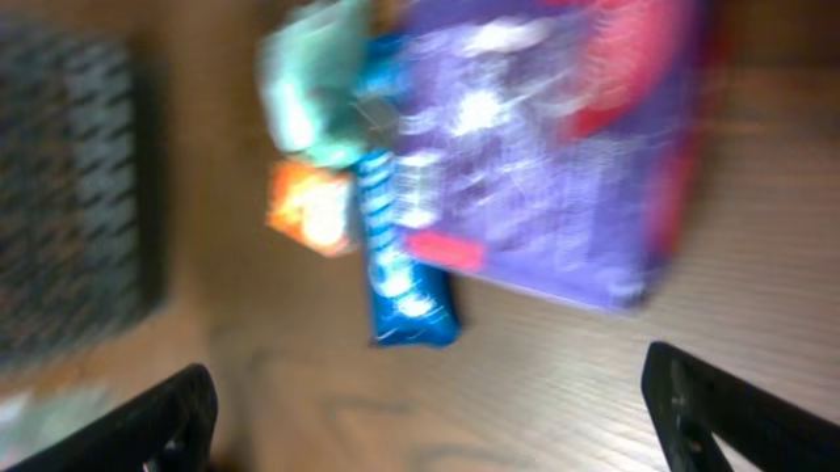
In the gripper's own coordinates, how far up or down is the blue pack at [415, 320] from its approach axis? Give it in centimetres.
down: 8 cm
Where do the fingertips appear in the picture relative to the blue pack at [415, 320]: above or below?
below
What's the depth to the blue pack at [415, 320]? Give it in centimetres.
roughly 25 cm
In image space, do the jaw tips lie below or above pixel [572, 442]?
above
